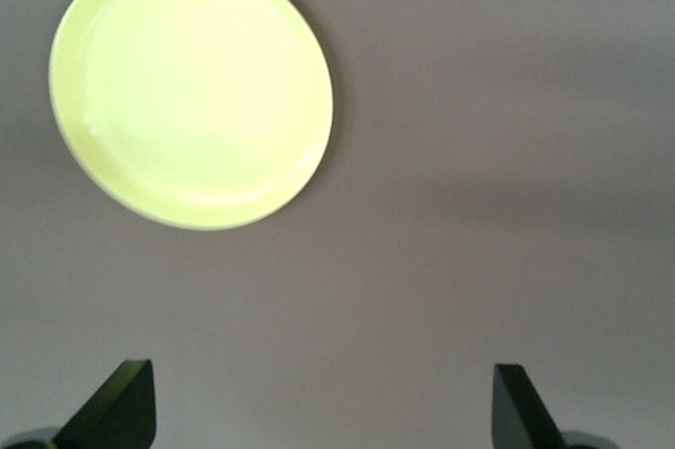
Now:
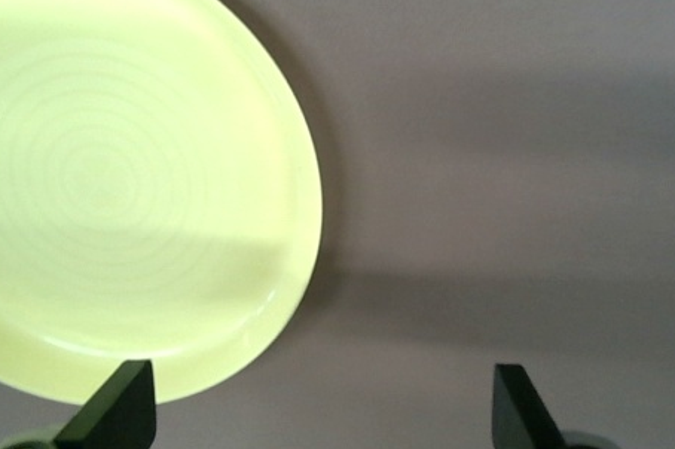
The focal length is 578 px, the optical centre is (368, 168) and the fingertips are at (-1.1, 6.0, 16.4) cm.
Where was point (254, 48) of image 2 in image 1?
[299, 20]
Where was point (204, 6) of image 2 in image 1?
out of view
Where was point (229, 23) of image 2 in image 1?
[284, 5]
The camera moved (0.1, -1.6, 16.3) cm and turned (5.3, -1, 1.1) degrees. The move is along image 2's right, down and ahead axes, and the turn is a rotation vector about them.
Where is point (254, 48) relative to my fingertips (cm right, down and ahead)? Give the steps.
In image 1: (299, 20)
Lens distortion: small
Corrected for the turn = (299, 20) rotated by (-5.3, 1, -1.1) degrees = (308, 77)
Disparity in x = 308 − 254 = 54 px
Pixels from centre = 308 − 368 = -60 px
Depth = (focal length × move right − pixels from centre × move ahead) / disparity = (578 × 0.1 − (-60) × 16.3) / 54 = (57.8 − (-978)) / 54 = 1035.8 / 54 = 19.2 cm
Right of the camera = (x − centre x) × depth / focal length = (254 − 368) × 19.2 / 578 = -3.8 cm
Down from the camera = (y − centre y) × depth / focal length = (48 − 168) × 19.2 / 578 = -4.0 cm
Offset = (right, down, depth) − fingertips = (-3.8, -4.0, 19.2) − (-1.1, 6.0, 16.4) = (-2.7, -10.0, 2.8) cm
Would closing now pinch that exact spot? no
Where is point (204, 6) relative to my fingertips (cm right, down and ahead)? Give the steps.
In image 1: out of view, so can't triangulate
Depth ≈ 20.0 cm
Right of the camera = (x − centre x) × depth / focal length = (204 − 368) × 20.0 / 578 = -5.7 cm
Down from the camera = (y − centre y) × depth / focal length = (6 − 168) × 20.0 / 578 = -5.6 cm
Offset = (right, down, depth) − fingertips = (-5.7, -5.6, 20.0) − (-1.1, 6.0, 16.4) = (-4.6, -11.6, 3.6) cm
Would closing now pinch that exact spot? no
